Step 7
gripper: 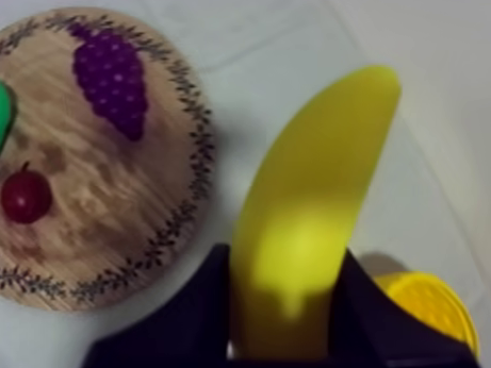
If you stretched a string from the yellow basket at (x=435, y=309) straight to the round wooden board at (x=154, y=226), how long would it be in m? about 0.310 m
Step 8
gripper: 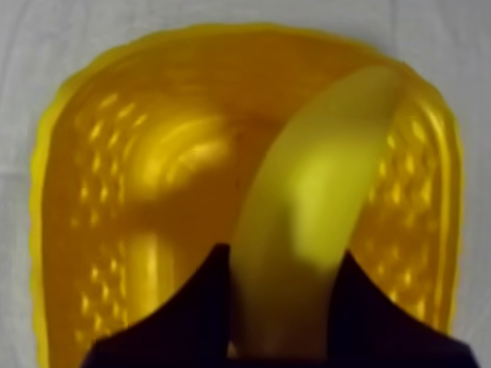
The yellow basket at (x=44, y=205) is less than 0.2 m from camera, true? yep
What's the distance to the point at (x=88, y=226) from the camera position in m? about 0.185 m
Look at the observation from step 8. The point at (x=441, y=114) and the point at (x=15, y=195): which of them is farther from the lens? the point at (x=15, y=195)
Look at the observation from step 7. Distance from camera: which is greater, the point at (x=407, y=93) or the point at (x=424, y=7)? the point at (x=407, y=93)
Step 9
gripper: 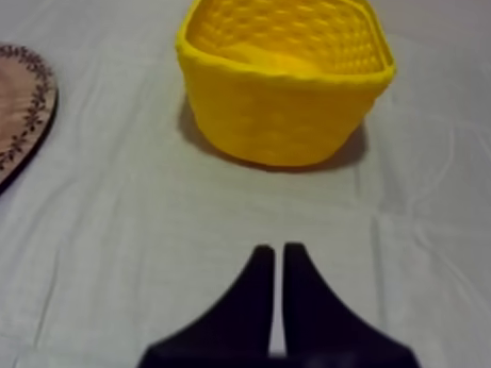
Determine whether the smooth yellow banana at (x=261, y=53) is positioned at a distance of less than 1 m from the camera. yep
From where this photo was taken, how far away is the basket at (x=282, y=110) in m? about 0.304 m
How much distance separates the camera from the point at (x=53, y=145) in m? about 0.354 m
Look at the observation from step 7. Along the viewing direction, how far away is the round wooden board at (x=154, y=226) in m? about 0.392 m
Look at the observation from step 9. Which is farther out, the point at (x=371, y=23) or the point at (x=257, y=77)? the point at (x=371, y=23)
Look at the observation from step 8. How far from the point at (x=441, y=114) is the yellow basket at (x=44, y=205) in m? about 0.167 m
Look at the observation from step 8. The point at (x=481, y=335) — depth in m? about 0.273 m
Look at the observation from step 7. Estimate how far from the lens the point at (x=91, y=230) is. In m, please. about 0.379 m
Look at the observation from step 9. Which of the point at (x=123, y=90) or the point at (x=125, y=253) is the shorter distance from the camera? the point at (x=125, y=253)
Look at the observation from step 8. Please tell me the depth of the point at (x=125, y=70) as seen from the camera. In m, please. about 0.153 m
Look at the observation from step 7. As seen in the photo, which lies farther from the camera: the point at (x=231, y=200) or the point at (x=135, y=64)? the point at (x=231, y=200)
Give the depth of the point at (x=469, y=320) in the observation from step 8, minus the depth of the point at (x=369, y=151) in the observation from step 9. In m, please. -0.127 m
